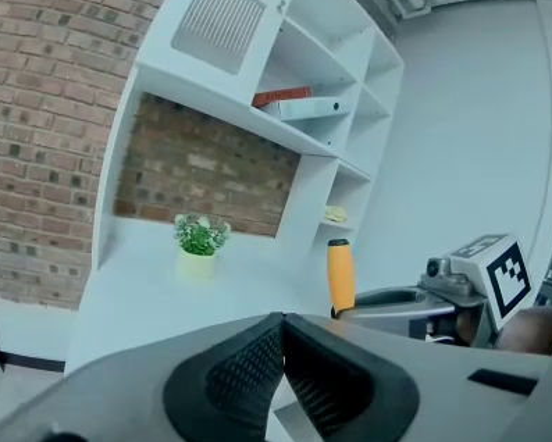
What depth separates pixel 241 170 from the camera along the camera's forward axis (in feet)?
2.924

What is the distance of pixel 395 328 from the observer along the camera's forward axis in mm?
149

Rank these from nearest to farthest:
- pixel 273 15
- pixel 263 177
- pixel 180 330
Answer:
1. pixel 180 330
2. pixel 273 15
3. pixel 263 177

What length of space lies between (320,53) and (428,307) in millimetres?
805

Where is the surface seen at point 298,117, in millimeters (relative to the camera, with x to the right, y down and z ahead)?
(68, -321, 604)

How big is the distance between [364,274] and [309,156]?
0.760 m

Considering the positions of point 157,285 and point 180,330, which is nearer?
point 180,330

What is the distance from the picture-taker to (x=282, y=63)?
735 mm

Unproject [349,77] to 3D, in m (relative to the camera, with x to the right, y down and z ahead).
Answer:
(0.288, -0.563, 0.693)

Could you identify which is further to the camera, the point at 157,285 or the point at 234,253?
the point at 234,253

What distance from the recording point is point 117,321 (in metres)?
0.335

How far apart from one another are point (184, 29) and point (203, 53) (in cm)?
7.5

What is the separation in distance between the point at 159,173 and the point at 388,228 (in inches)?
45.42

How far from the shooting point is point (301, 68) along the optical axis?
0.740 metres

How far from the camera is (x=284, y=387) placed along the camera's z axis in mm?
408

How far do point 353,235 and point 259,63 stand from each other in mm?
820

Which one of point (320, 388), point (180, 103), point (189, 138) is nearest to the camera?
point (320, 388)

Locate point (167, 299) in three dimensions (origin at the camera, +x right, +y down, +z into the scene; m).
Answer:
(-0.261, 0.191, 0.463)

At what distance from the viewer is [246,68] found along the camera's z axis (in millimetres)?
465

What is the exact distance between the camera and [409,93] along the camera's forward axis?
3.465ft

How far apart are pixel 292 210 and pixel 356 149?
0.452 m

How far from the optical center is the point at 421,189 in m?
0.972

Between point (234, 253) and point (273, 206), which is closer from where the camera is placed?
point (234, 253)
